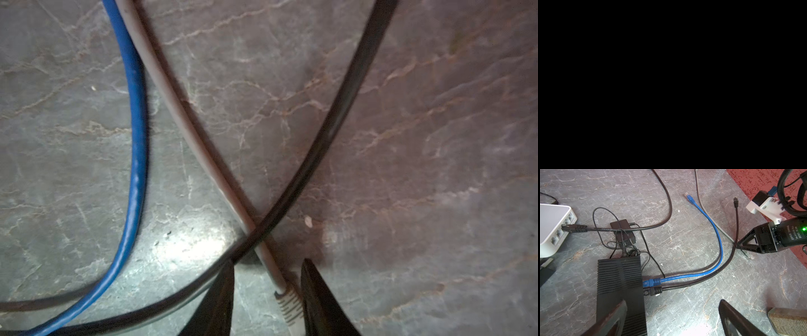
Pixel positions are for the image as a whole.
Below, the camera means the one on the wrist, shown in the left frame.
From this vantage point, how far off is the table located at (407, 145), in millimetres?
Roughly 90 mm.
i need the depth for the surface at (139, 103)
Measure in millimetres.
Roughly 88 mm.
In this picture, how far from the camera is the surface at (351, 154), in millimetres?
Roughly 91 mm.
